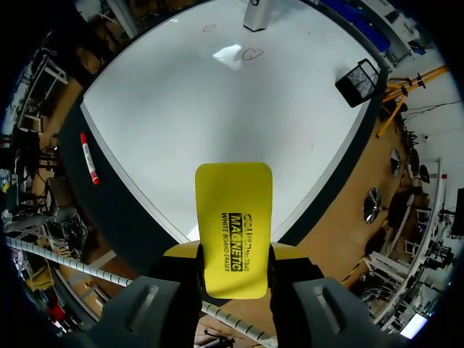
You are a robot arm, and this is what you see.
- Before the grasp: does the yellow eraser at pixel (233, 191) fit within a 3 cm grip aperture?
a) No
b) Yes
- a)
